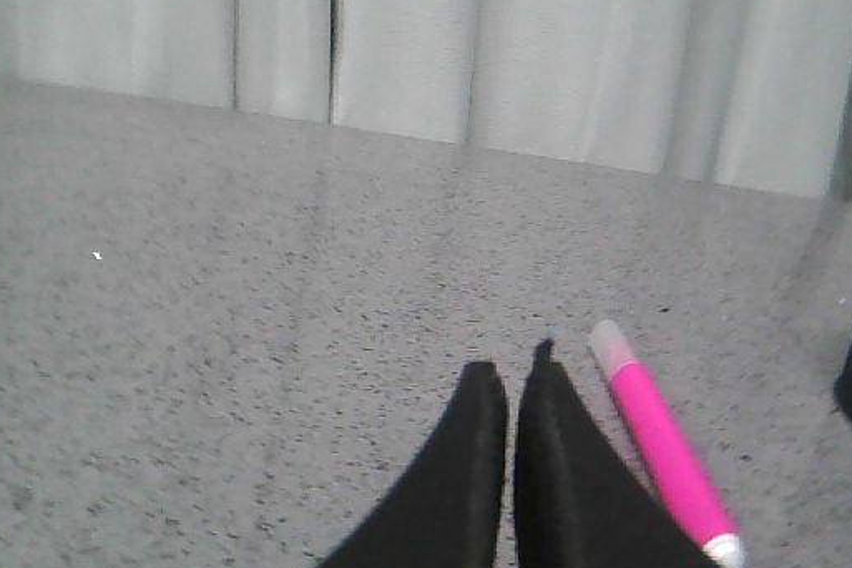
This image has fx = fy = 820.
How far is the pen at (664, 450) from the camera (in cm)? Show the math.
Real size: about 1.5 cm
Edge pixels: (644, 461), (684, 440)
Size in pixels = sqrt((684 - 644)^2 + (461 - 440)^2) = 45 px
Depth = focal length * real size / size in pixels = 820 * 1.5 / 45 = 27.3 cm
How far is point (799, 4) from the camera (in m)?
0.600
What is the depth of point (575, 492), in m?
0.081
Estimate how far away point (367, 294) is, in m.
0.378
